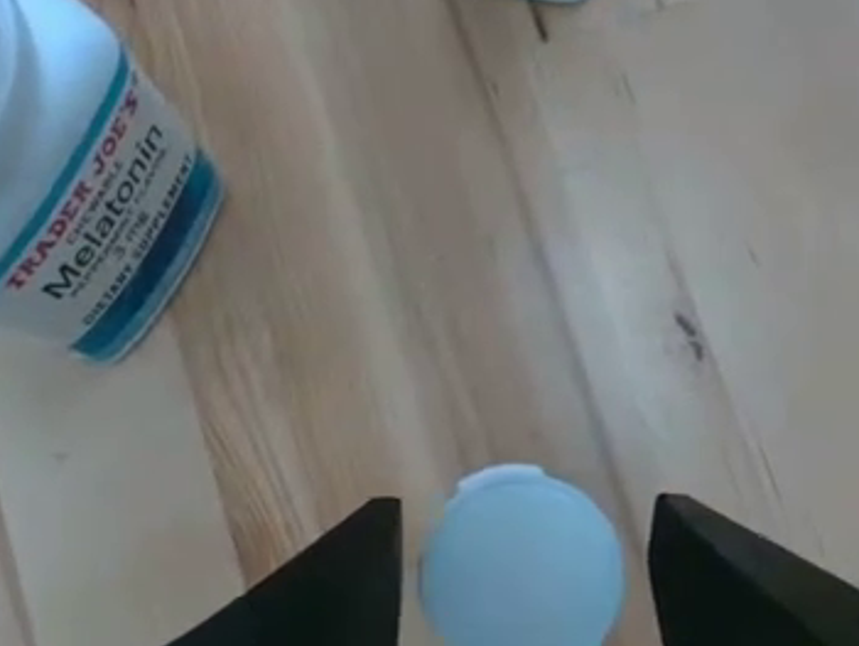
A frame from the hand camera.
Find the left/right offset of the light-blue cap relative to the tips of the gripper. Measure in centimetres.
left by 0.3 cm
